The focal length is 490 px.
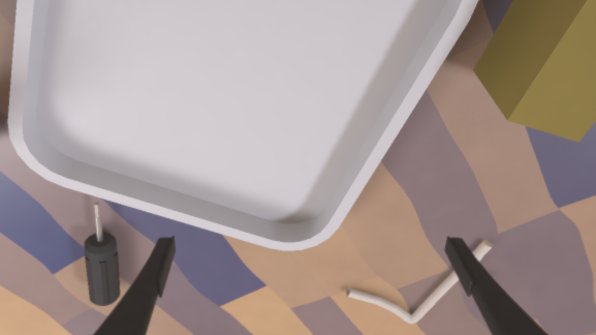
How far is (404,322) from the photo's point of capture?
0.371 m

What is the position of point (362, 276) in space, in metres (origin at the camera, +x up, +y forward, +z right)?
(-0.076, 0.342, 0.045)

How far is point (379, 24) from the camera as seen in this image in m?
0.234

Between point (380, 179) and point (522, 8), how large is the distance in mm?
118

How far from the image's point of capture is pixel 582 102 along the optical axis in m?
0.205

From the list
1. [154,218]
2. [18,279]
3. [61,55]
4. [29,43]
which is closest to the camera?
[29,43]

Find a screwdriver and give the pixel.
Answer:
[101,265]

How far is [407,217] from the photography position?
12.19 inches

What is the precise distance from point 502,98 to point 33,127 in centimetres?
23.8

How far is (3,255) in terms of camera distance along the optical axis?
33.1 cm

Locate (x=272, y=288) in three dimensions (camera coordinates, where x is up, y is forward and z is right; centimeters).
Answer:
(-8.7, 35.0, -1.8)

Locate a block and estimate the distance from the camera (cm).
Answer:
[556, 57], 19.3 cm

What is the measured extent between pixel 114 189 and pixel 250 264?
0.108m

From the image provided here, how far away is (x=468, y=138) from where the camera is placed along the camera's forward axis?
27.5 centimetres

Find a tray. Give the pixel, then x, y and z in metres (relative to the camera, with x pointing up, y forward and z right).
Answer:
(225, 94), at (0.038, 0.256, -0.038)

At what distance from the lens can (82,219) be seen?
1.021 ft

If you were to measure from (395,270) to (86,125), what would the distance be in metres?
0.218

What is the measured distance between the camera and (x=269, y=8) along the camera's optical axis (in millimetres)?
230

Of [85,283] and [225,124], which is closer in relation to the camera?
[225,124]

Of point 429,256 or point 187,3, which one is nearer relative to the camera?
point 187,3
